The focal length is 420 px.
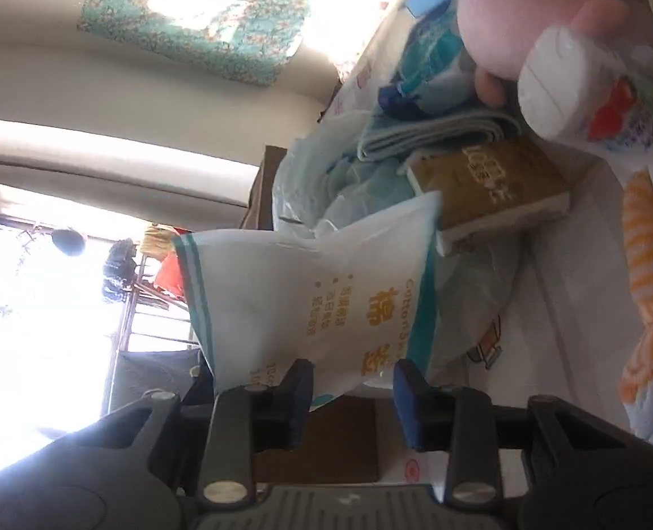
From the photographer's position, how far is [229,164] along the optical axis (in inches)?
76.02

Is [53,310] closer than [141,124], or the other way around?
[141,124]

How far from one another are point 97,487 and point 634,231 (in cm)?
16.3

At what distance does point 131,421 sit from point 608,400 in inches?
7.22

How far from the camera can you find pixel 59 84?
1751mm

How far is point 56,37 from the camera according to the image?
1807mm

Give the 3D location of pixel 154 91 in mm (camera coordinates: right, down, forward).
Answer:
(-903, -902, 1948)

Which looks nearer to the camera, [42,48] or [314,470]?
[314,470]

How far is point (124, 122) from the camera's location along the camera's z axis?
179.9 centimetres

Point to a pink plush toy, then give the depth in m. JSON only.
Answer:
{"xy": [530, 10], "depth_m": 0.150}

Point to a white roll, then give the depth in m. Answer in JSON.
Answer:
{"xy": [564, 83], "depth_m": 0.131}

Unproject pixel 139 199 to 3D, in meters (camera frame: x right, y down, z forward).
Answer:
(-0.950, -0.333, 1.988)

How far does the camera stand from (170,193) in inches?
81.35

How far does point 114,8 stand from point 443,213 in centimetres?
228.4

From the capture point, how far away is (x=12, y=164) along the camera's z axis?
175.5cm

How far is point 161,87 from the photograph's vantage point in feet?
6.50

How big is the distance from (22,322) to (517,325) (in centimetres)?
345.1

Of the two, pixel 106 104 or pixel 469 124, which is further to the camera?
pixel 106 104

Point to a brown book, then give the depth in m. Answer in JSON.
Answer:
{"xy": [496, 191], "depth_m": 0.205}

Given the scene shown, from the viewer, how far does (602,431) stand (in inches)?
2.64
